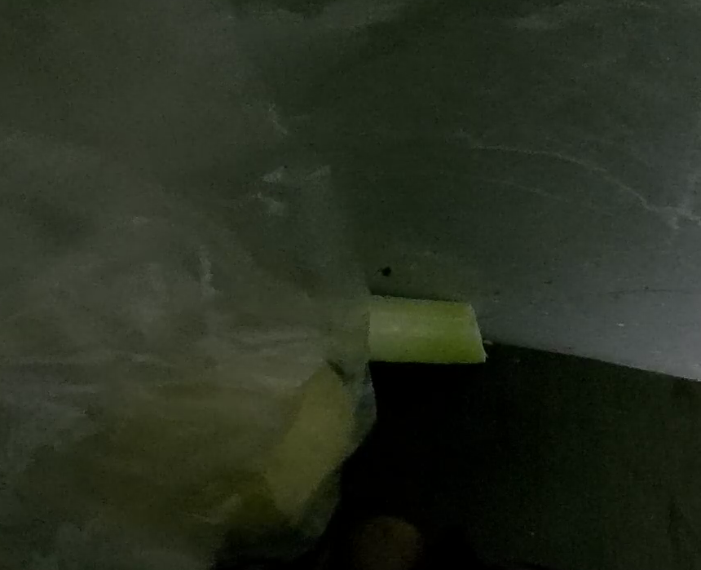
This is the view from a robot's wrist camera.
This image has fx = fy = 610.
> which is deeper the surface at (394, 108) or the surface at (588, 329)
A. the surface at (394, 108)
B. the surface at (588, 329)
B.
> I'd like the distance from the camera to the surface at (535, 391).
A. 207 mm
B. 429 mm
A.
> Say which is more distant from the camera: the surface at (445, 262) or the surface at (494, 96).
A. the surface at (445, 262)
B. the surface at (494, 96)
A.
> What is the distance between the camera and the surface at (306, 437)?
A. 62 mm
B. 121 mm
B.
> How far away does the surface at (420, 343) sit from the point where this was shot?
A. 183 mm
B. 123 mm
A.
